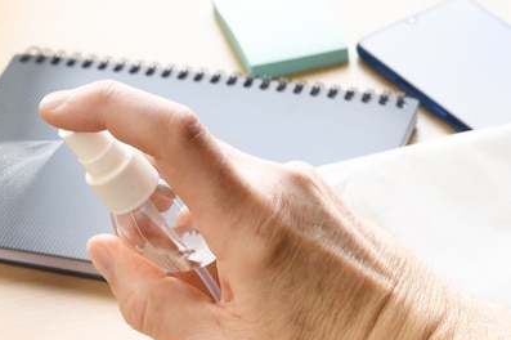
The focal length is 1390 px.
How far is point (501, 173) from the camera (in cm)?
59.1
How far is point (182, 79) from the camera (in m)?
0.684
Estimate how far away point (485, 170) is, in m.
0.592
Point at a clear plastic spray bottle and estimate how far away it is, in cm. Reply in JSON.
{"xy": [142, 205], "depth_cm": 49.4}
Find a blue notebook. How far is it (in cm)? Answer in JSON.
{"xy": [229, 106], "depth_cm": 65.8}
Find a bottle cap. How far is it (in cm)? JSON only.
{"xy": [113, 169], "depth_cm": 48.3}
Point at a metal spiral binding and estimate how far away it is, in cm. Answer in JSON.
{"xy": [209, 77], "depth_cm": 68.0}
